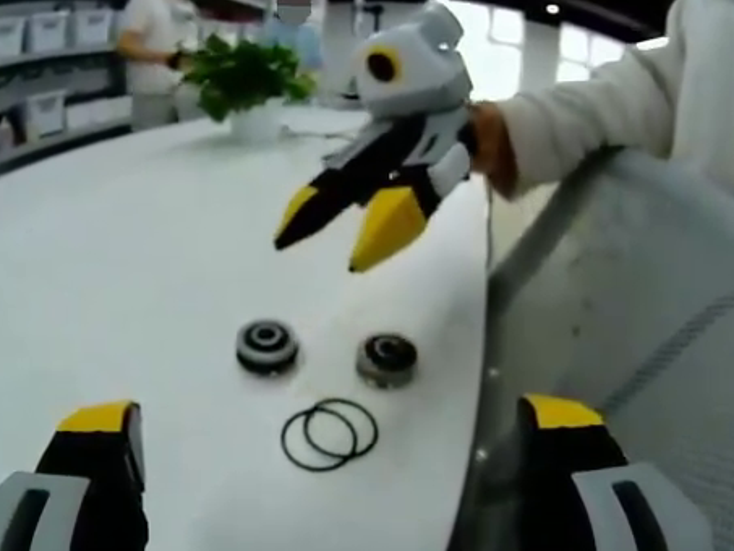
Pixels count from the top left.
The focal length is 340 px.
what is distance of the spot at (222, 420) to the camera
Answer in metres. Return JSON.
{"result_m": 0.184}

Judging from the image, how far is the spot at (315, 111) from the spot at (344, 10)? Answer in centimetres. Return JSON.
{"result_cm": 391.4}

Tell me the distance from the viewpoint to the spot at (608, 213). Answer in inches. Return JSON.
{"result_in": 9.5}

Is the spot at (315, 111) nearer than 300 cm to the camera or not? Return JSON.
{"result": true}

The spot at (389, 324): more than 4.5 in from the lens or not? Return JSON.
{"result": true}

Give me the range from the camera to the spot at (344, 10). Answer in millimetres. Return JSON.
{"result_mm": 3998}

